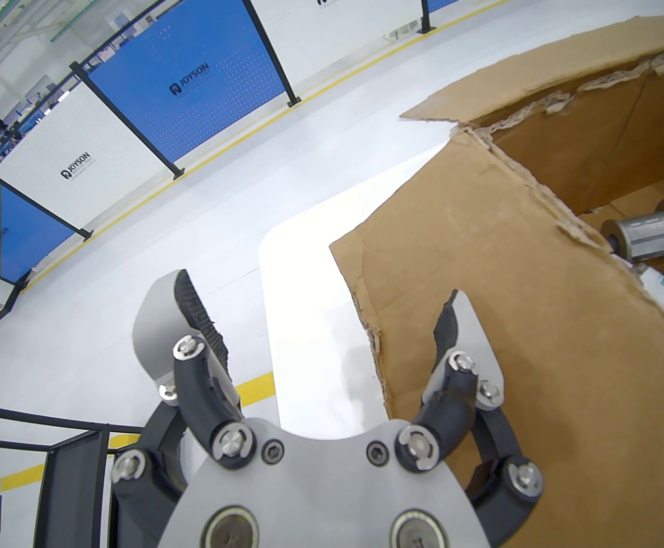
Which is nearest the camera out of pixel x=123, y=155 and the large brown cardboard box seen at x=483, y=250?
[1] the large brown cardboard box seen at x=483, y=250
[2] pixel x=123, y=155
[1]
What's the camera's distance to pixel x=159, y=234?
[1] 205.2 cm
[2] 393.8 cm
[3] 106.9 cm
[1]
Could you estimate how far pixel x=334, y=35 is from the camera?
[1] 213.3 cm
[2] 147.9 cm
[1]
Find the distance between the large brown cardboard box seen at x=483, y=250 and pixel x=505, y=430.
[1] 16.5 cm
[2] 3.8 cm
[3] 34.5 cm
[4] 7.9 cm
[4]
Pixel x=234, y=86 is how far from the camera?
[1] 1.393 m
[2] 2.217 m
[2]
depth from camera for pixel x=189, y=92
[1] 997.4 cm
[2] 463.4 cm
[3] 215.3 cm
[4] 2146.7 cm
[3]
